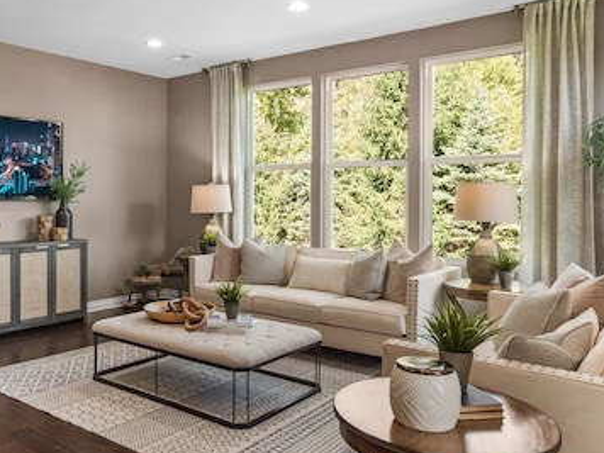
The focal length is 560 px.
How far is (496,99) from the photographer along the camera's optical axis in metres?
4.87

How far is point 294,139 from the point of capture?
5.98 meters

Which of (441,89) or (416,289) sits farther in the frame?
(441,89)

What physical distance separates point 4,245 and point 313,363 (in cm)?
292

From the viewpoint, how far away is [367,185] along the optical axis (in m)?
5.50

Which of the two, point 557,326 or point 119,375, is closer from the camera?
point 557,326

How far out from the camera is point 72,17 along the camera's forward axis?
173 inches

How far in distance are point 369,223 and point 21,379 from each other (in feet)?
10.9

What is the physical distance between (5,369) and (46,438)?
136cm

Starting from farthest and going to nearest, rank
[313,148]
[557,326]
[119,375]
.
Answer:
1. [313,148]
2. [119,375]
3. [557,326]

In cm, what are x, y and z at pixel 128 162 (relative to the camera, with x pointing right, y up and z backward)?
(-204, 76, -634)

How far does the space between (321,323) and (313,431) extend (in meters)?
1.36

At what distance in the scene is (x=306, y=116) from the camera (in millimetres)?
5869

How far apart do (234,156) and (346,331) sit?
2.63 m

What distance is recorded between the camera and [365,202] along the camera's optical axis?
5.52m

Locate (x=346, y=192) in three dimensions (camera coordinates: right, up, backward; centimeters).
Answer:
(42, 34, -564)

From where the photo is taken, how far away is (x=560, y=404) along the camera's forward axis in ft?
6.49

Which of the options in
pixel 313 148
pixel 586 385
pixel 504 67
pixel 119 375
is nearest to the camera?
pixel 586 385

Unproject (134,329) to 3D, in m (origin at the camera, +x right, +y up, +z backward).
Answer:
(-1.07, -0.66, -3.51)

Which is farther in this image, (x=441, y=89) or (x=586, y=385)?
(x=441, y=89)

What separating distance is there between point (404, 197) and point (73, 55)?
3667 mm

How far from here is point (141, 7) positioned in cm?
423

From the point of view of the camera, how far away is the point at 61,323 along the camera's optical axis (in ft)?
17.4
